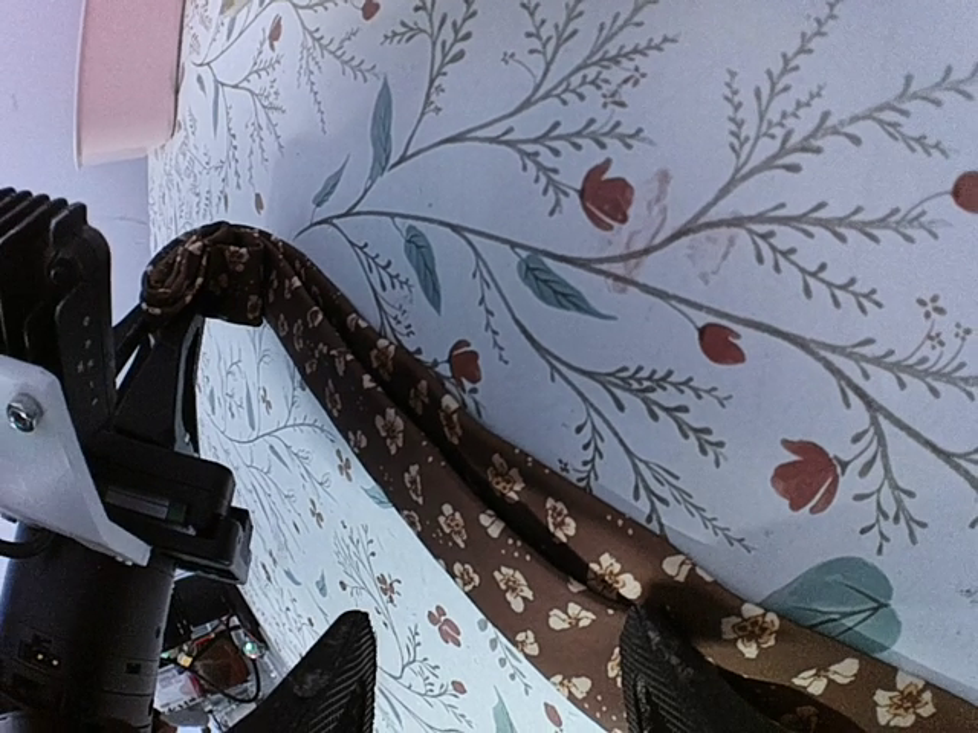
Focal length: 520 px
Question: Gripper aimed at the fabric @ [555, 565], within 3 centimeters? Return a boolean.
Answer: True

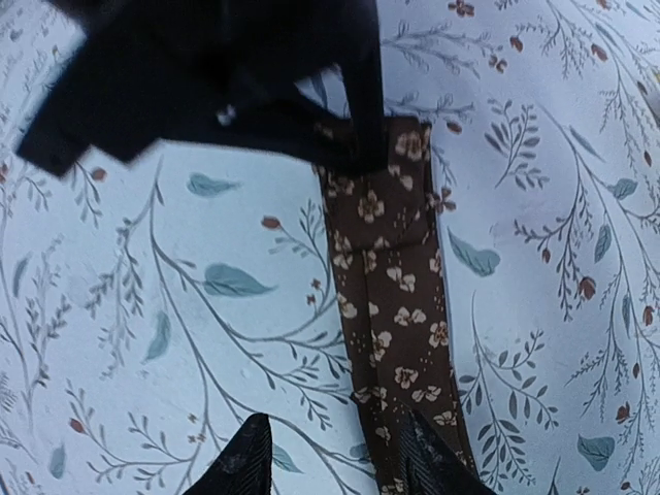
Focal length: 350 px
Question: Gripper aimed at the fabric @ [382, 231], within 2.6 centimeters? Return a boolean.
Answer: False

